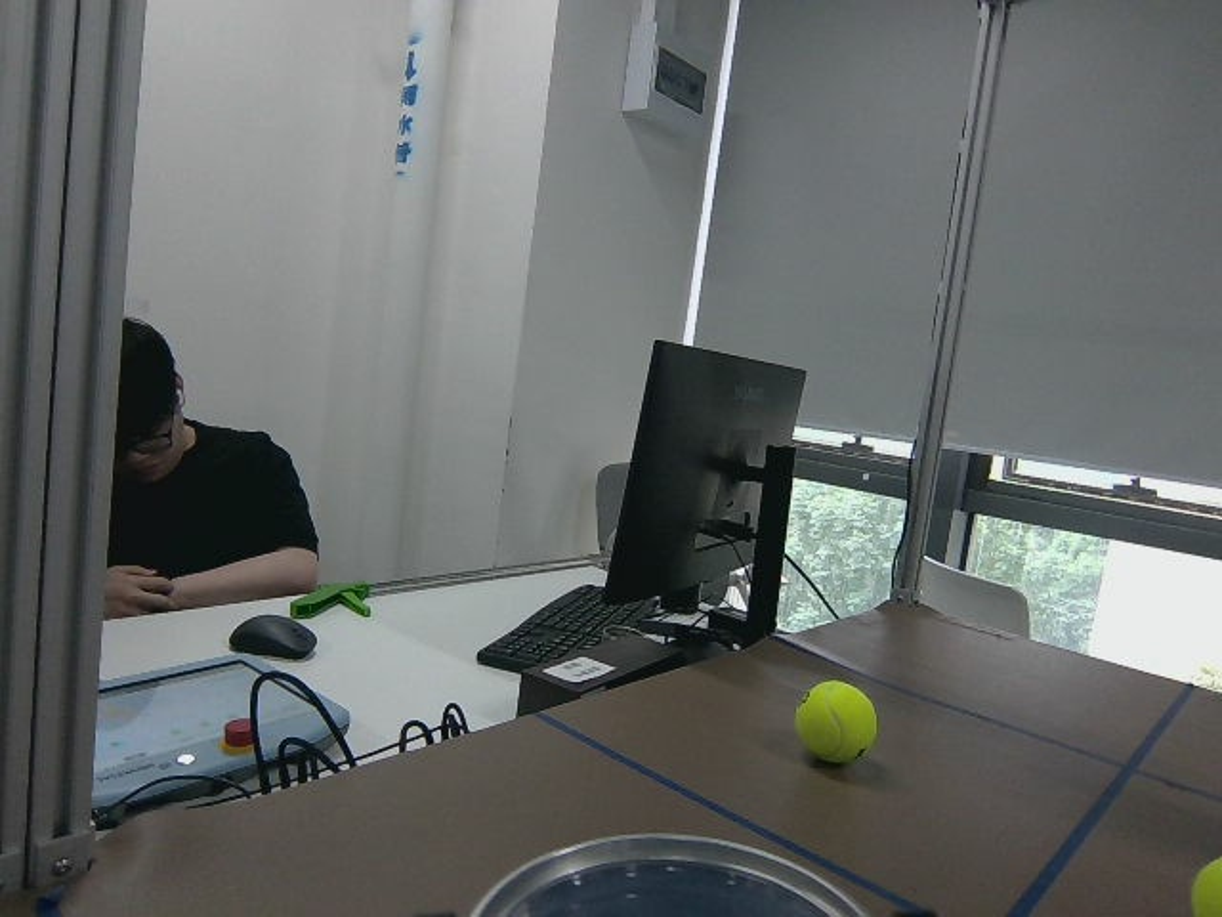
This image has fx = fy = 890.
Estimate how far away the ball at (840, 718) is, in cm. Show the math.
Real size ≈ 6.7 cm
Edges: (809, 750), (864, 694)
Apparent size = √((864 - 809)² + (750 - 694)²) = 78 px
Distance = focal length × real size / apparent size = 890 × 6.7 / 78 = 76.4 cm
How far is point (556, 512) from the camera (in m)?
2.618
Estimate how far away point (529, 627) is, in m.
1.305
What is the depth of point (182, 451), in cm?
149.5
